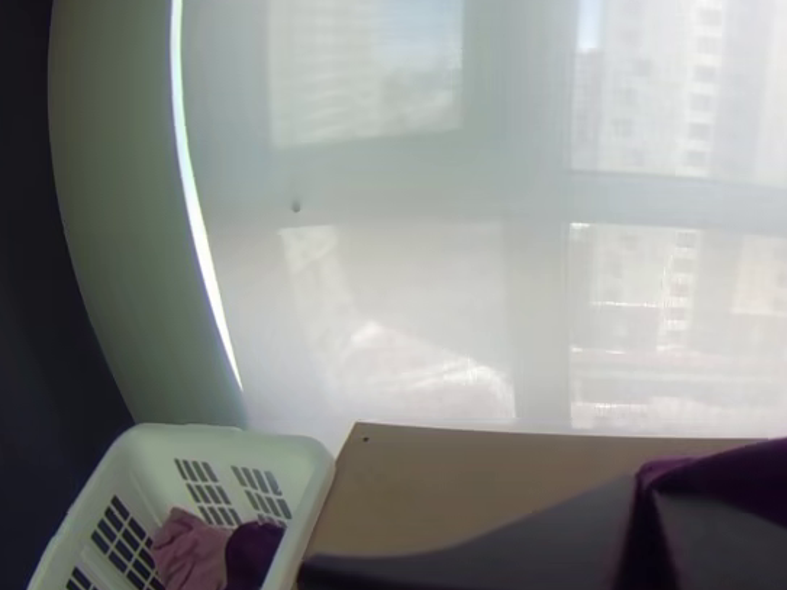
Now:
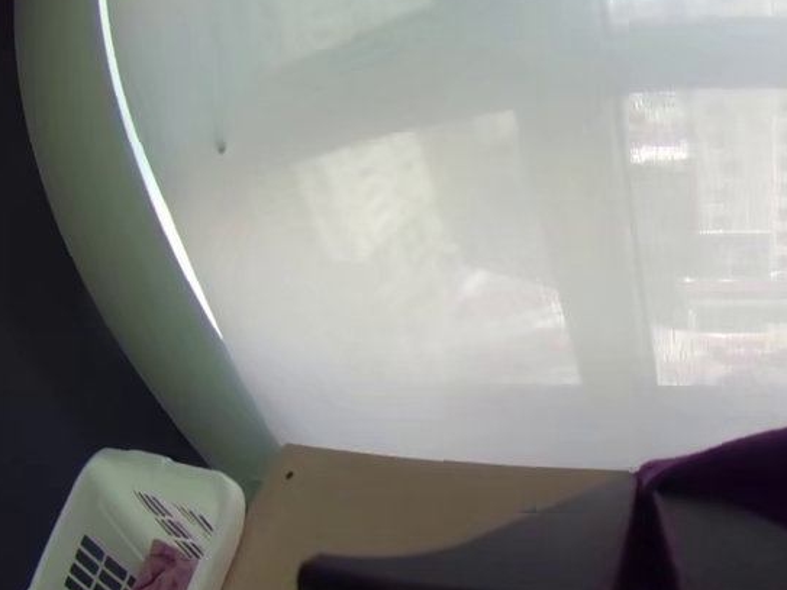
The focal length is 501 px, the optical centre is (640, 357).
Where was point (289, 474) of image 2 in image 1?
[365, 439]
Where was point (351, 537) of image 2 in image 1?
[426, 469]
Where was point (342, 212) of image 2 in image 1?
[380, 272]
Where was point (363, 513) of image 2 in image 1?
[431, 457]
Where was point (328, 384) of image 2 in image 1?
[327, 399]
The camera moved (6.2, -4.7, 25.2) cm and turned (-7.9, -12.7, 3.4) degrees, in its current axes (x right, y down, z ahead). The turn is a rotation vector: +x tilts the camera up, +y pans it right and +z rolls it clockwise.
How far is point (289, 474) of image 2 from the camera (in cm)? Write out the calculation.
In image 1: (365, 439)
Lens distortion: too large to triangulate
Depth ≈ 26.7 cm
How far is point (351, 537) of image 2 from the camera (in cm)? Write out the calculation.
In image 1: (426, 469)
Lens distortion: too large to triangulate
Depth ≈ 22.9 cm
